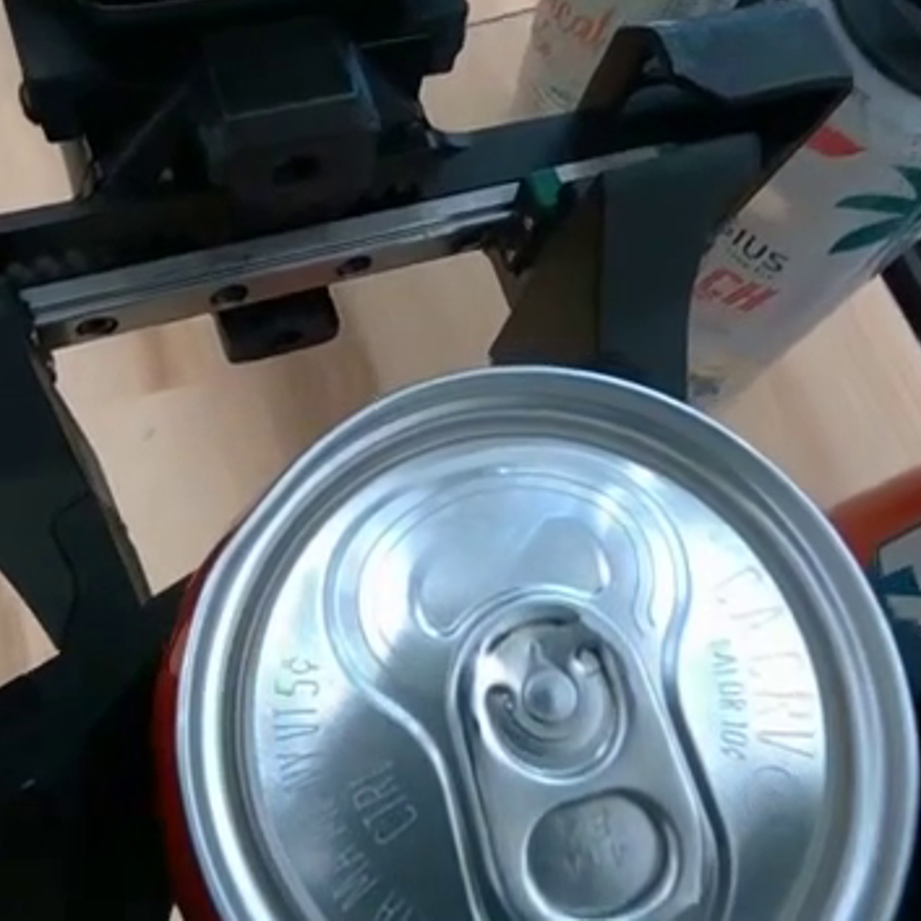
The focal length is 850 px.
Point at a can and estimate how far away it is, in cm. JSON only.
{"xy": [536, 690], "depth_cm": 6.2}
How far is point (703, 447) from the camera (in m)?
0.07
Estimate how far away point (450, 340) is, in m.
0.30
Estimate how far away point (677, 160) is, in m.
0.12
